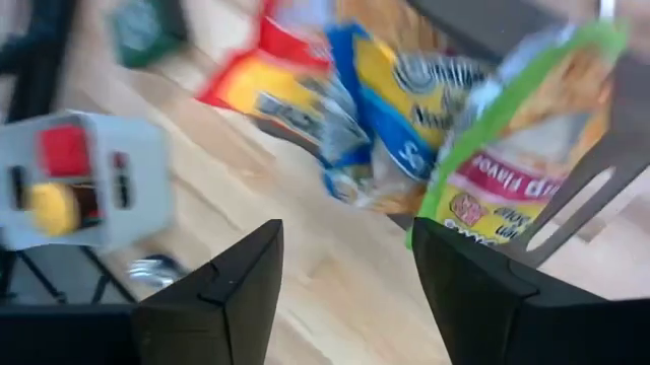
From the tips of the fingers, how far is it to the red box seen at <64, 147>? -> about 32.4 centimeters
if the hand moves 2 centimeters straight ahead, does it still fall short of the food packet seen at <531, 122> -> yep
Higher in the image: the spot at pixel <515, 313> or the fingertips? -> the fingertips
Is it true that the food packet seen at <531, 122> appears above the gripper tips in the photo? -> yep
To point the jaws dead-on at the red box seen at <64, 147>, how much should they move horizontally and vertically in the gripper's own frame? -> 25.3 centimeters left, 2.3 centimeters down
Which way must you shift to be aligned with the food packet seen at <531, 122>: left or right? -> right
